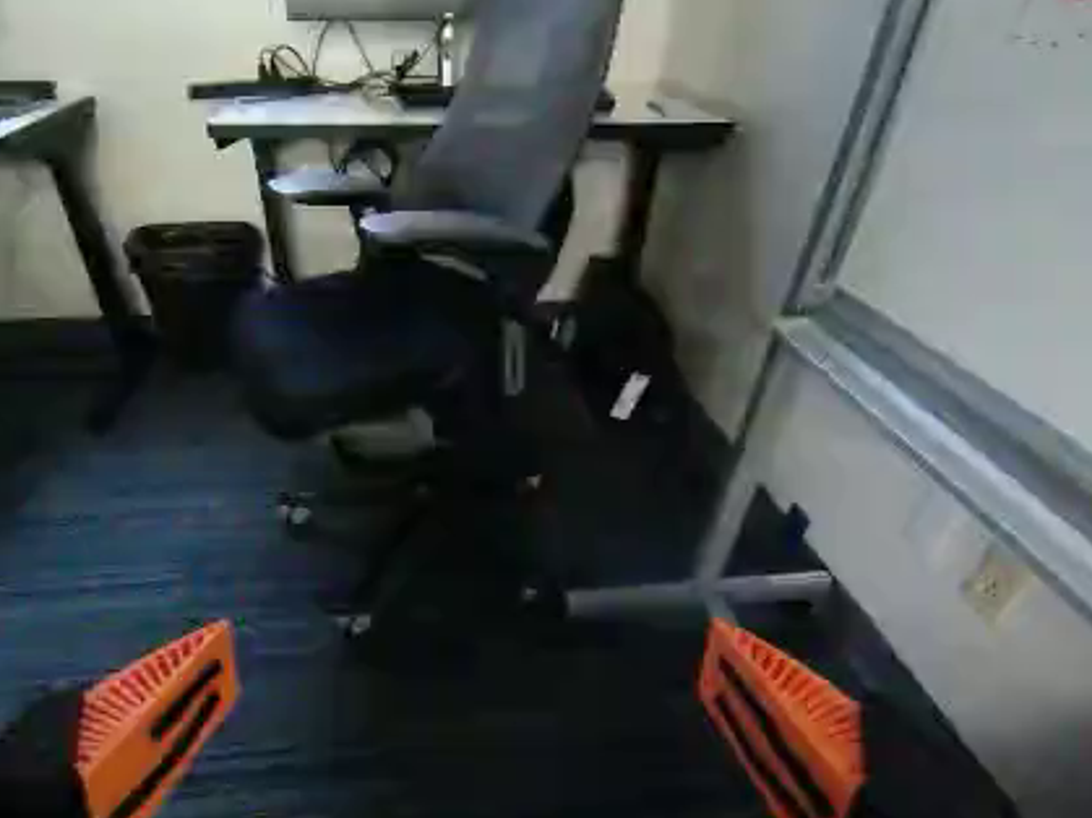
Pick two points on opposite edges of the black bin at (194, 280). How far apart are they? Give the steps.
True size ≈ 42.9 cm
Opposite edges: (194, 225), (194, 366)
Size in the image = 366 - 225 = 141 px
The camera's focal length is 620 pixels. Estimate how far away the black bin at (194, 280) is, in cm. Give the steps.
Depth = focal length · true size / size in the image = 620 · 42.9 / 141 = 188.6 cm
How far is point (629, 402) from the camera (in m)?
1.772
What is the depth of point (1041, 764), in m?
0.839
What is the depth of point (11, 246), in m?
1.965
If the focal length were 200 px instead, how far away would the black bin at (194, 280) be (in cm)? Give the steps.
Depth = focal length · true size / size in the image = 200 · 42.9 / 141 = 60.9 cm
